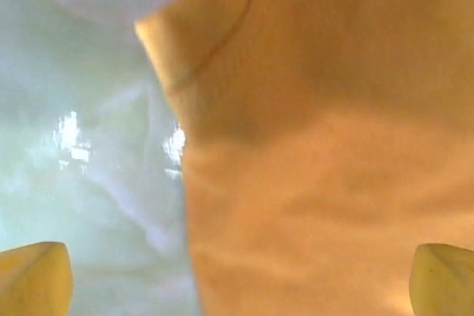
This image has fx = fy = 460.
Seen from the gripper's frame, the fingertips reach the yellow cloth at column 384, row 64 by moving 3.7 centimeters right, 2.0 centimeters up and 4.1 centimeters forward.
